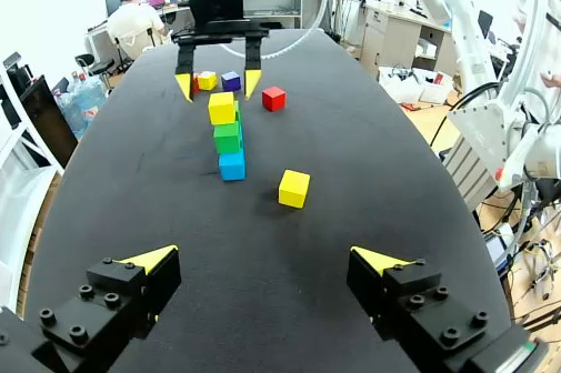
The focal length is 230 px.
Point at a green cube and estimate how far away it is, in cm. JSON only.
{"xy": [226, 134], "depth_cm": 28.5}
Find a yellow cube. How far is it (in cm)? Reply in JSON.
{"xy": [294, 182], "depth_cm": 27.0}
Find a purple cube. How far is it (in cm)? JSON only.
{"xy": [231, 79], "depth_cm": 44.8}
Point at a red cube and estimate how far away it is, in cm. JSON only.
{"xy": [272, 96], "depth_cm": 39.7}
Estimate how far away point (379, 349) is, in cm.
15.8
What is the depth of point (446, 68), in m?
1.765
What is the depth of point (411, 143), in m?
0.350
